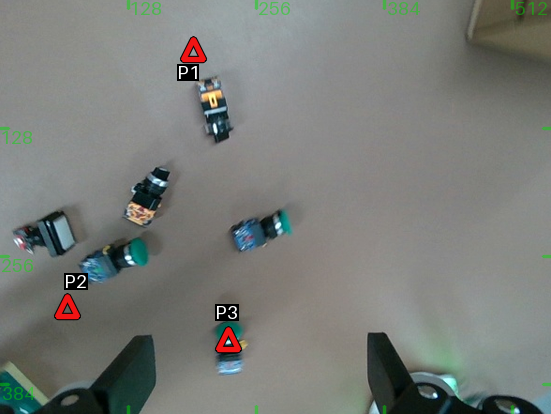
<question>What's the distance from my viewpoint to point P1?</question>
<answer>44.4 centimeters.</answer>
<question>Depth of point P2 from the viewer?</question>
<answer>51.5 centimeters or so.</answer>
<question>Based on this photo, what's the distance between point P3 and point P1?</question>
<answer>Roughly 39.9 centimeters.</answer>
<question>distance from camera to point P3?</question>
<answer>That's 53.4 centimeters.</answer>
